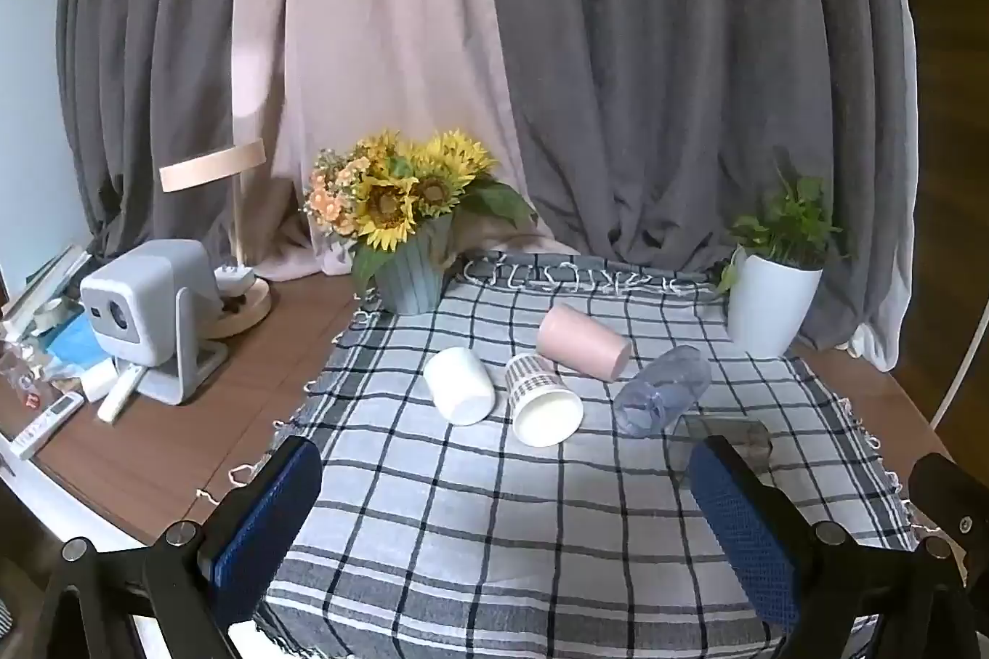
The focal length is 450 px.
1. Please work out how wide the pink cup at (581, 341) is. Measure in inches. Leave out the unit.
2.6
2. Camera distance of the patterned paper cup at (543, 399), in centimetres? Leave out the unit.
43.4
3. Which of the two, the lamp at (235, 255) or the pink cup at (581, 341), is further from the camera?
lamp
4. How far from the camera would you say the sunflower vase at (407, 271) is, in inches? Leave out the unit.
25.0
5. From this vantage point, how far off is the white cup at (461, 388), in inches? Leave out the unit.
17.6
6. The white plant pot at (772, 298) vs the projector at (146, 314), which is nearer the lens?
projector
